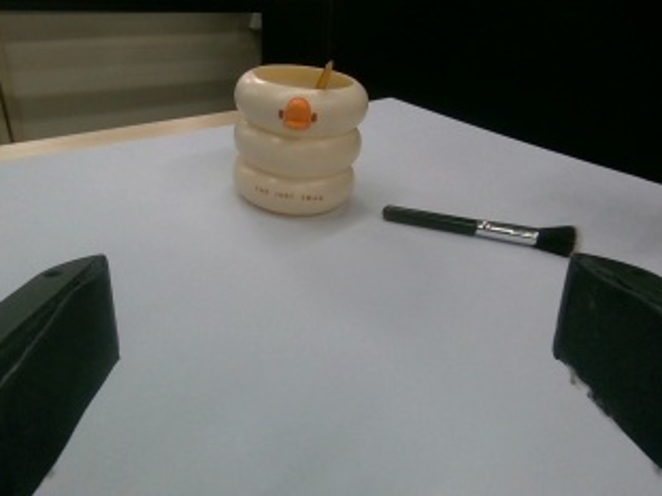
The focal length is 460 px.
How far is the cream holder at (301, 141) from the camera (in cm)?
35.7
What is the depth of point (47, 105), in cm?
146.2
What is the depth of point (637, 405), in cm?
7.3
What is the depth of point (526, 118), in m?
1.014
